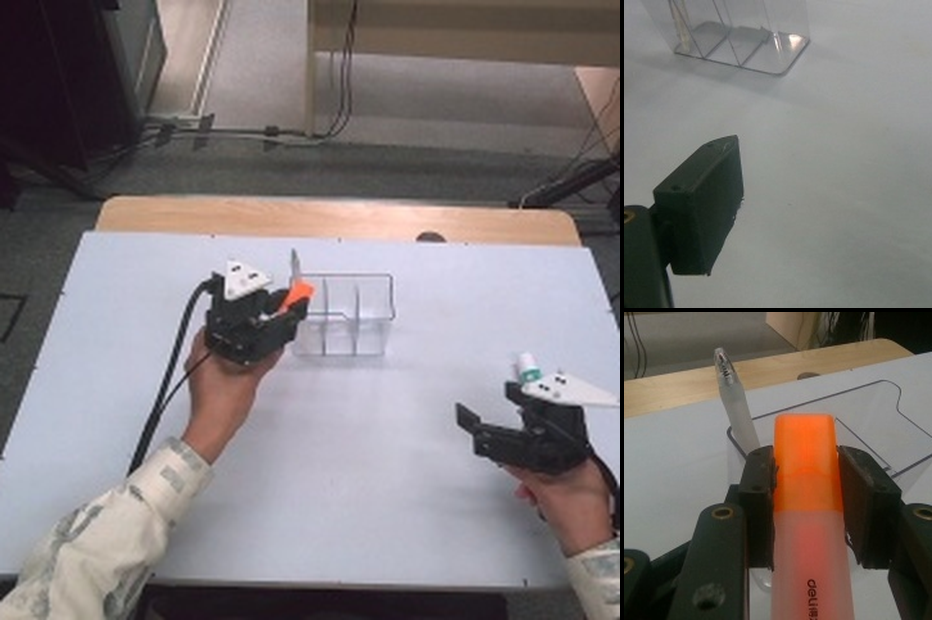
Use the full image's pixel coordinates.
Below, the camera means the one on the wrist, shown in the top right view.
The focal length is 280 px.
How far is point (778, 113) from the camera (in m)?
0.209
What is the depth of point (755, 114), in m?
0.211
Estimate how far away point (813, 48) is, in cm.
25.2
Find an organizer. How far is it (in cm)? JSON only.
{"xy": [736, 32], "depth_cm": 21.2}
